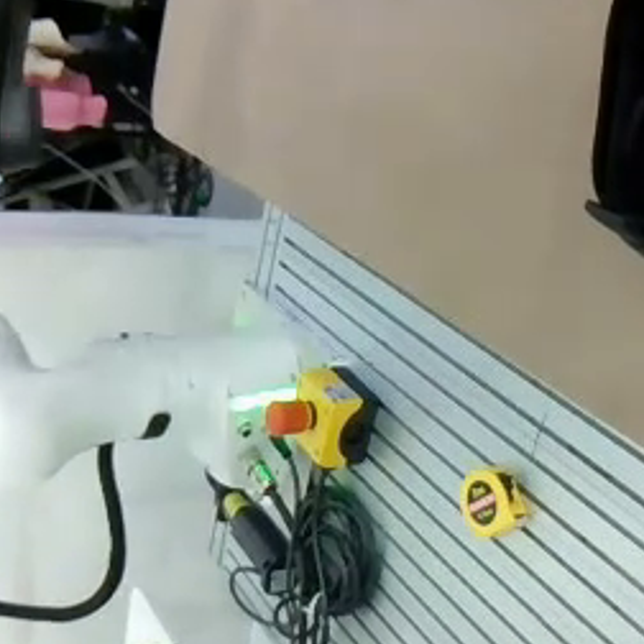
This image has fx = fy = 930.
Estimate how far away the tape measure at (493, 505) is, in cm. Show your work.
Actual span ≈ 5.6 cm
Endpoints: (480, 471), (505, 533)
Span in pixels = √((505 - 480)² + (533 - 471)²) = 67 px
Depth = focal length × actual span / span in pixels = 930 × 5.6 / 67 = 77.7 cm
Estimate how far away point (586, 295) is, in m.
0.525
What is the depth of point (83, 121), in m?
1.839
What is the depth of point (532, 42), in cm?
54.1
